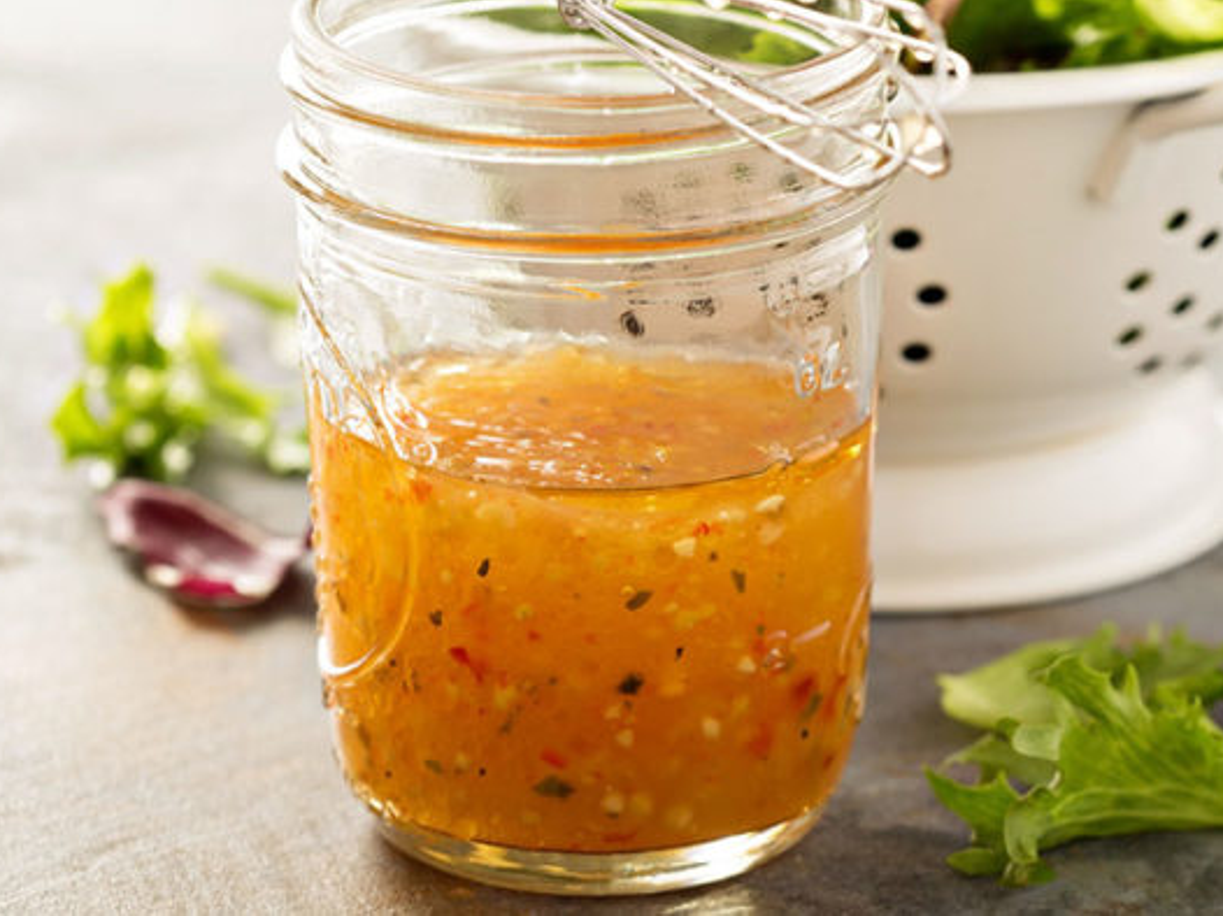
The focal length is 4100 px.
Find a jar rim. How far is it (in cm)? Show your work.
Pixel: (661, 98)
Endpoints: (294, 47), (889, 24)
Size in the image = sqrt((889 - 294)^2 + (47 - 24)^2) = 595 px
Actual size: about 7.8 cm
Depth = focal length * actual size / size in the image = 4100 * 7.8 / 595 = 53.7 cm
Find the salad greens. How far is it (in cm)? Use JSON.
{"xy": [1179, 754], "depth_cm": 58.9}
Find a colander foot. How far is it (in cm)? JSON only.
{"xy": [1068, 507], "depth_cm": 68.5}
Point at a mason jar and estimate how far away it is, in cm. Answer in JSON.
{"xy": [587, 419], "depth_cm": 55.2}
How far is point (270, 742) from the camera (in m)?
0.62
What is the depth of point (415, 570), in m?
0.55
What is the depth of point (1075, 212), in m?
0.63
